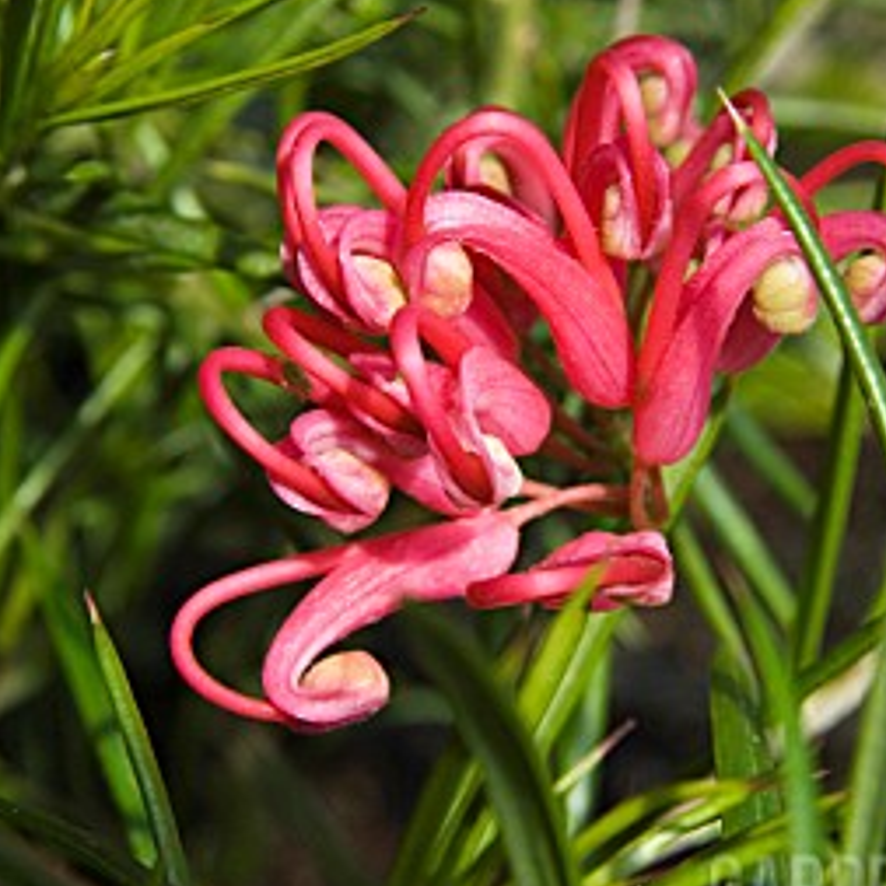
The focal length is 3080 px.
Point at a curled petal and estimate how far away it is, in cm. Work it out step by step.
Position in the image: (365, 604)
Edges: (271, 705), (495, 513)
Apparent span = sqrt((495 - 271)^2 + (705 - 513)^2) = 295 px
Physical span ≈ 1.5 cm
Depth = focal length * physical span / apparent span = 3080 * 1.5 / 295 = 15.7 cm
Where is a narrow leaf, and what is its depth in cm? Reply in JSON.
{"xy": [527, 852], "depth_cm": 12.9}
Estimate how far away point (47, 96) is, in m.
0.175
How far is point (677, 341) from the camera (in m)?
0.154
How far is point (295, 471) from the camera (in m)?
0.156
